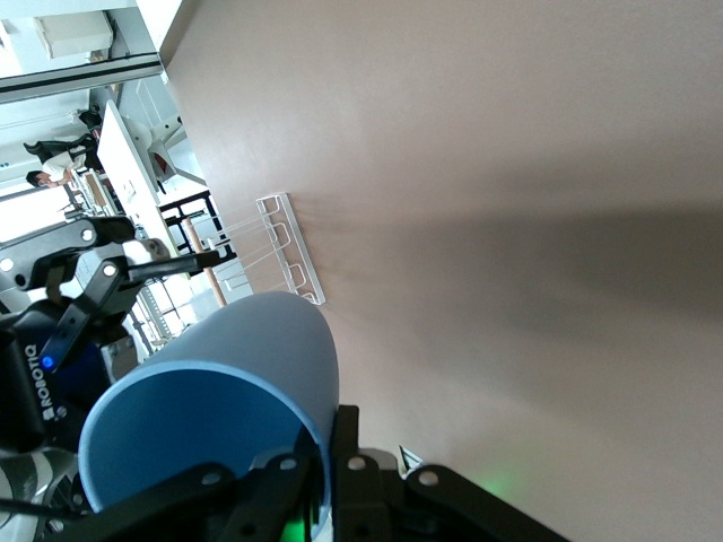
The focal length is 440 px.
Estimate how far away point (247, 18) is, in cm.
64.3
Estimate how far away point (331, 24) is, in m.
0.502
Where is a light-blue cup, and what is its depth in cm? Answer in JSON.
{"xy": [227, 395], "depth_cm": 19.5}
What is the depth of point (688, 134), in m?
0.275
